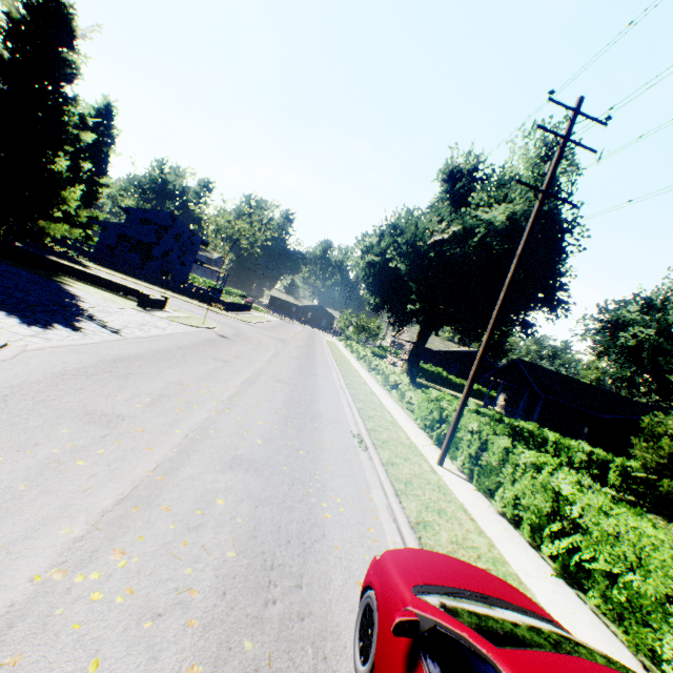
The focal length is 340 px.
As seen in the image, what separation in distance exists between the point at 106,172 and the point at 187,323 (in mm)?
56115

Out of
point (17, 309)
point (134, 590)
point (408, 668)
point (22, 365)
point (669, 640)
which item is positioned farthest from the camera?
point (17, 309)

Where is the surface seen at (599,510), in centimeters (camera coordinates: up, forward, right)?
(-325, 628, 491)

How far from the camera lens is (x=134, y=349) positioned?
11.1 meters

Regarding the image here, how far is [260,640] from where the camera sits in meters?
3.27

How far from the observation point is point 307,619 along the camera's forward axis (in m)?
3.68

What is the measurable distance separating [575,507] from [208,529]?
6.71 metres

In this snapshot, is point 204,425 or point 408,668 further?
point 204,425

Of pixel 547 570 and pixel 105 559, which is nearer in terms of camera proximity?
pixel 105 559

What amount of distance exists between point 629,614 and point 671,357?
3813 centimetres

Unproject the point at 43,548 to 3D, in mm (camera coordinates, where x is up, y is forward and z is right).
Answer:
(-2131, 3385, -2946)

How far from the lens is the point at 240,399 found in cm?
1013

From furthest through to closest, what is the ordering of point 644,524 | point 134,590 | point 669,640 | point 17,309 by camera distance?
point 17,309 > point 644,524 > point 669,640 > point 134,590

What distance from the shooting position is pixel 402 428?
1355 centimetres

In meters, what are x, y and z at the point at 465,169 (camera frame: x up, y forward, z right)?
(16.21, 32.72, 12.53)

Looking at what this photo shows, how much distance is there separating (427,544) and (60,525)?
5.31m

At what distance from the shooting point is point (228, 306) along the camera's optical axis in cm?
3856

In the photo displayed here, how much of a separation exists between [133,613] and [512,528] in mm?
7862

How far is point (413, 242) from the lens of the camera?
27.9 m

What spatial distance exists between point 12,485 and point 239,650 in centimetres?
329

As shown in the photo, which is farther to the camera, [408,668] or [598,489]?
[598,489]

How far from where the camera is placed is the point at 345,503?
6.42m

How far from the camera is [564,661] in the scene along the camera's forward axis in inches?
86.1
